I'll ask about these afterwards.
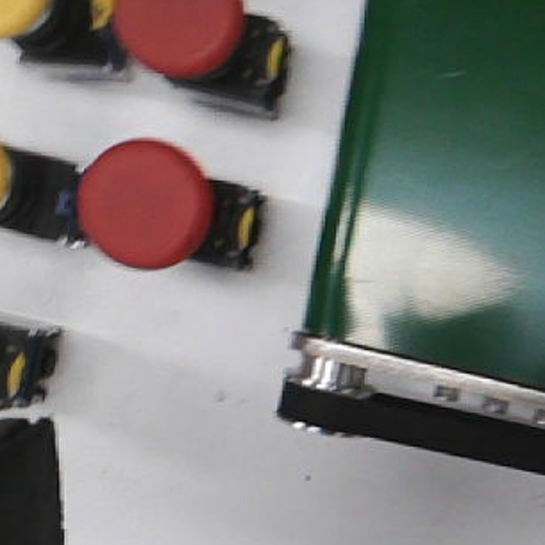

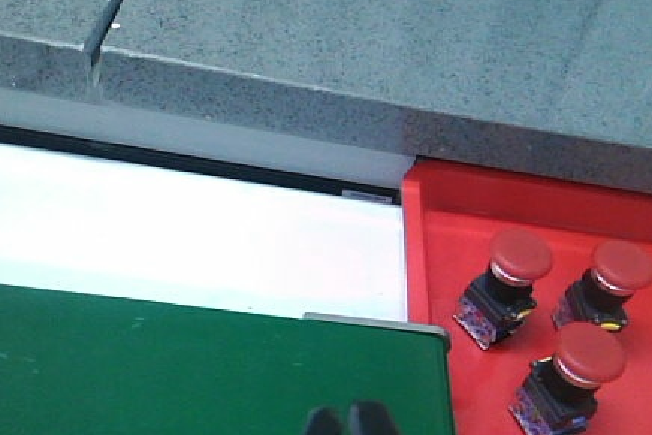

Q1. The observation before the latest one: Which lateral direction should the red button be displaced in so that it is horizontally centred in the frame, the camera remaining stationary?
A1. Right.

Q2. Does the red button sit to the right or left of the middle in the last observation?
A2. Right.

